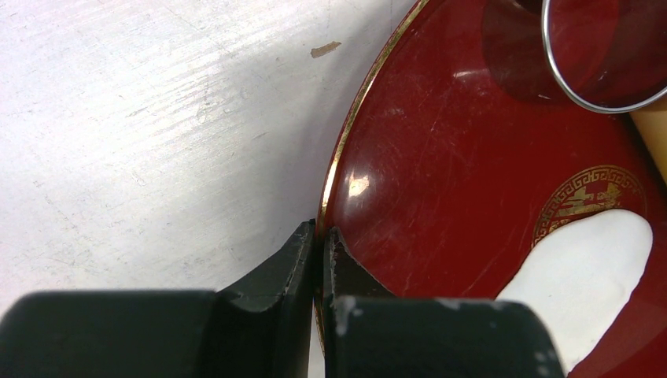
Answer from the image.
Would moving the gripper left take it toward the gold emblem? (Y/N)
Answer: N.
So if the dough at (575,281) were to go to where the gold emblem at (603,188) is, what's that move in the camera's left/right, up/down and forward/back?
Answer: 0.4 cm right; 5.3 cm up; 1.5 cm back.
Does the wooden rolling pin appear to the left of the jaws? (Y/N)
Answer: N.
Toward the dough in the image: is the wooden rolling pin moved up or down?
Answer: Down.
